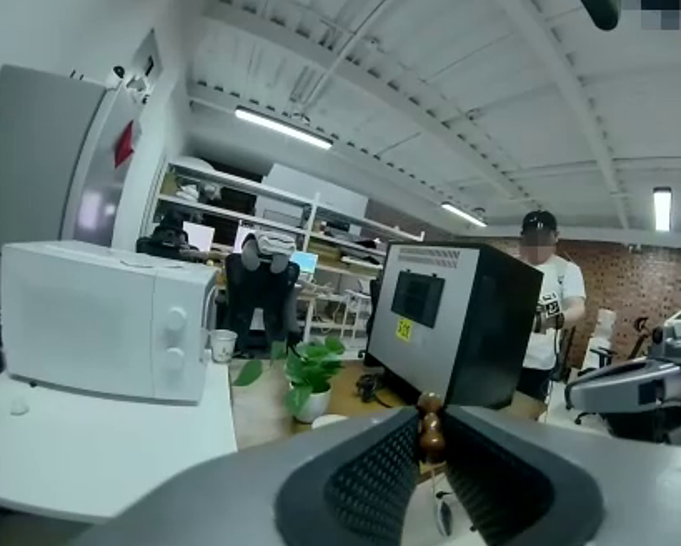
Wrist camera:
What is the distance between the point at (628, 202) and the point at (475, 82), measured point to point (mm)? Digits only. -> 2828
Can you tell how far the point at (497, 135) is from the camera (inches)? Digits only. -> 90.8
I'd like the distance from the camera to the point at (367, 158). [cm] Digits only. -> 394.6
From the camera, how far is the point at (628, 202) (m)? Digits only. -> 1.942
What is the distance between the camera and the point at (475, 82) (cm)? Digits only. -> 173.0
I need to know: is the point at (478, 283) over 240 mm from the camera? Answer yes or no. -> yes
